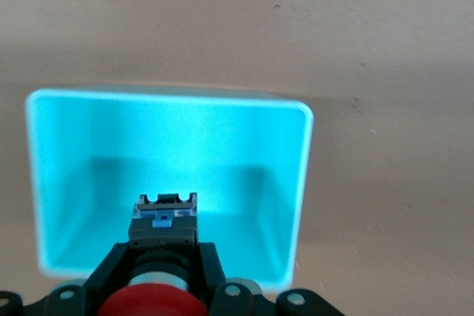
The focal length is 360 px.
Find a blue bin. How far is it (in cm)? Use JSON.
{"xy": [107, 145], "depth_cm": 25.9}
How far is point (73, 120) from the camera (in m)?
0.228
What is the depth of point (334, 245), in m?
0.272
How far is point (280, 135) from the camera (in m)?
0.234
